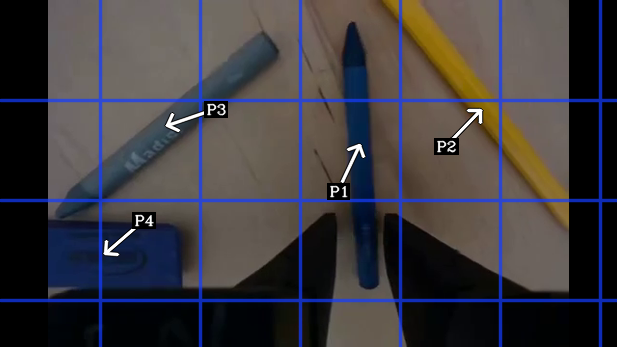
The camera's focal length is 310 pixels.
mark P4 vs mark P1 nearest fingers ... mark P1
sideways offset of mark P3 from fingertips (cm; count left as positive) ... +6.3
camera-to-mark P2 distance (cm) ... 10.2
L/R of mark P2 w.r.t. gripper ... right
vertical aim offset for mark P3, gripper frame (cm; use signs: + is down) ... -3.7
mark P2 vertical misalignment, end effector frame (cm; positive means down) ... -4.1
